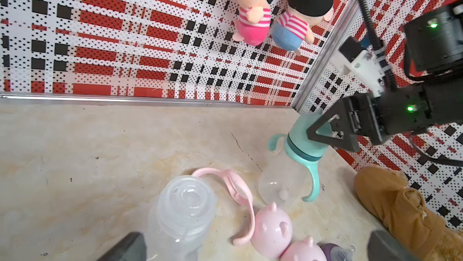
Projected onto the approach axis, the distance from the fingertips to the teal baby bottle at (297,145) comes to 0.262 metres.
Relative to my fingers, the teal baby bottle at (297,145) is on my right.
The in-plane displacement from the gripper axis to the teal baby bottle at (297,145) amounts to 0.071 metres right and 0.136 metres down.
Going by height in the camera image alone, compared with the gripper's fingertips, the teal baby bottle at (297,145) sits higher.
